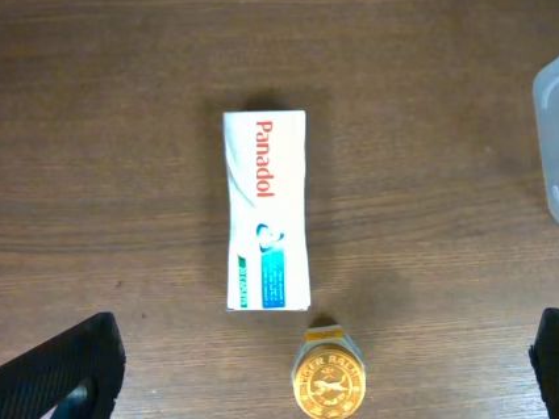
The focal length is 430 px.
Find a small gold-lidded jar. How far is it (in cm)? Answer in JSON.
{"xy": [329, 371], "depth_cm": 23.2}
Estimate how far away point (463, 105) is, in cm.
29.8
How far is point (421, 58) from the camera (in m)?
0.300
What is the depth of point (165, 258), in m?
0.284
